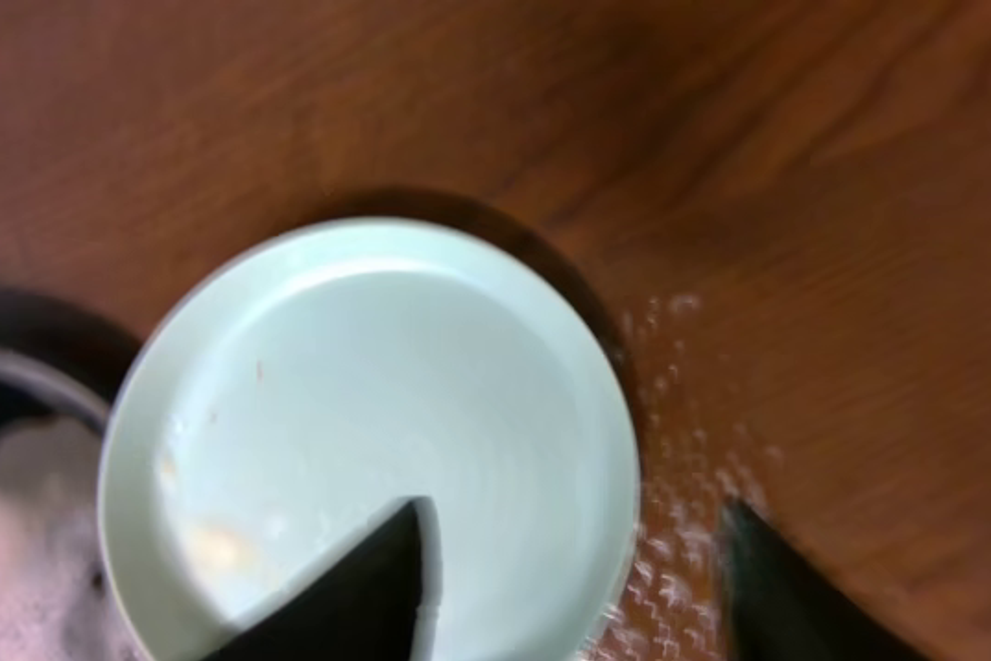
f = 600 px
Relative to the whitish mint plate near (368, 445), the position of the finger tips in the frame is lower.
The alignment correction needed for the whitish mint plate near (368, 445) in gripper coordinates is 3.2 inches to the left and 2.7 inches down.
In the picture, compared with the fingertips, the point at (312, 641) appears lower.
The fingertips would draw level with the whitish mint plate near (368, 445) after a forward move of 4.9 inches.
